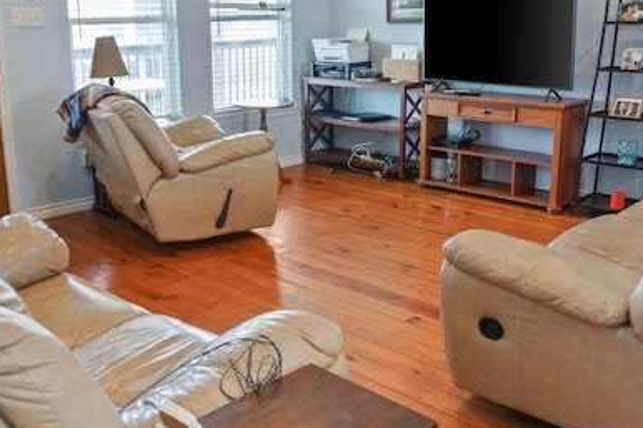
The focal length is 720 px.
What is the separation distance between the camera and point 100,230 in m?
4.57

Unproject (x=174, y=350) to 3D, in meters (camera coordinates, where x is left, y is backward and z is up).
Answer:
(0.42, -2.04, -0.39)

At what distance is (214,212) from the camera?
162 inches

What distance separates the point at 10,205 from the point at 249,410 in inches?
150

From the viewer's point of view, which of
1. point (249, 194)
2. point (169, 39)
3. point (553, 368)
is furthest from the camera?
point (169, 39)

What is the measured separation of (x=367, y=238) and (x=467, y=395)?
186 centimetres

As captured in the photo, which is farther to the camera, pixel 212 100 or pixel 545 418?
pixel 212 100

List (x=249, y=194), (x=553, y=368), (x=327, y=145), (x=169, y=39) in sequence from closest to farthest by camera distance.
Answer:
(x=553, y=368) < (x=249, y=194) < (x=169, y=39) < (x=327, y=145)

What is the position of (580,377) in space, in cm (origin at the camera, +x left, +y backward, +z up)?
(-76, -214, -48)

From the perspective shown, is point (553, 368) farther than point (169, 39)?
No

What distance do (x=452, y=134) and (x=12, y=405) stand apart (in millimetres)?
4950

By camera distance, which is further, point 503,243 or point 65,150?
point 65,150

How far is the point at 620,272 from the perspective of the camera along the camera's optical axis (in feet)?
7.49

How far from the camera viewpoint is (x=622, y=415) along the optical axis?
210cm

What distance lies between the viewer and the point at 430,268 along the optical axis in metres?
3.88

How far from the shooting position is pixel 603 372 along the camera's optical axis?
2.09 m

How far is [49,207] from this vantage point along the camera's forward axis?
4.85 m

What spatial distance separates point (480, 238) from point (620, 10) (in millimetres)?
3059

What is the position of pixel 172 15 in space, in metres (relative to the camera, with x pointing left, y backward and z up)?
(1.12, -5.28, 1.48)

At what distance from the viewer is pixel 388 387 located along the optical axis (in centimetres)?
267

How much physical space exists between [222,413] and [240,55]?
486cm

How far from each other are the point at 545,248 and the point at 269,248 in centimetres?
221

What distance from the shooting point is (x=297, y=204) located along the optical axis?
519 cm
